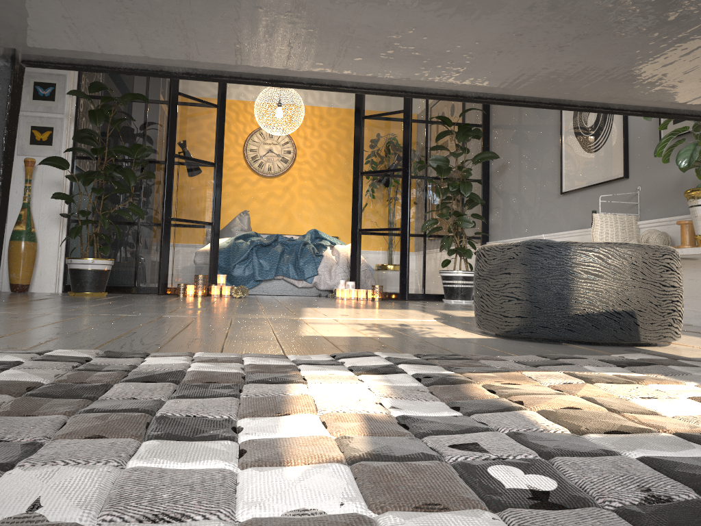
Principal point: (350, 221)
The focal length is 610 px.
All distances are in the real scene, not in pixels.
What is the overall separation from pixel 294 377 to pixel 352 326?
1.45 m

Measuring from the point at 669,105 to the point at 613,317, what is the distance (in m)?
1.21

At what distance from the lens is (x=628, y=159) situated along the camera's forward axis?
3901mm

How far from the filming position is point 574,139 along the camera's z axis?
14.9ft

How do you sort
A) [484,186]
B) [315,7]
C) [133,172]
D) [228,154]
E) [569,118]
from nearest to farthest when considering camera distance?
[315,7], [569,118], [133,172], [484,186], [228,154]

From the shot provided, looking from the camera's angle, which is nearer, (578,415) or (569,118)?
(578,415)

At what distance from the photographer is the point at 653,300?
1946mm

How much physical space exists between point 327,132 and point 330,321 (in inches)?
242

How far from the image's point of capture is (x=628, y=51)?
0.67 m

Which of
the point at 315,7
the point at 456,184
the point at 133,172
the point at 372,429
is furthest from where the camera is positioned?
the point at 456,184

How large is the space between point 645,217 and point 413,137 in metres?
2.75

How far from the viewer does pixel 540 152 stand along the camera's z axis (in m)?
5.09

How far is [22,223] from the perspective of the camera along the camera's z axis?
4971mm

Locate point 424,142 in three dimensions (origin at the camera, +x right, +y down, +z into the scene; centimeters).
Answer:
(74, -80, 608)

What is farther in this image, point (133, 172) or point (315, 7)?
point (133, 172)

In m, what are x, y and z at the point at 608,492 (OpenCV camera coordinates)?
(0.23, 0.24, 0.53)

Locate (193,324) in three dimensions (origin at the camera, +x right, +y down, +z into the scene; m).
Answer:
(-0.61, 0.40, 2.34)

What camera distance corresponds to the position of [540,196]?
5058 mm

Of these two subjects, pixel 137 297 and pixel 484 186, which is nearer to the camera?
pixel 137 297

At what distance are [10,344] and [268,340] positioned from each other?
695 millimetres

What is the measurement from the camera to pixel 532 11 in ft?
1.91

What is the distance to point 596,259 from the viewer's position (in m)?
1.94

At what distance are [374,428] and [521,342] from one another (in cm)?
142
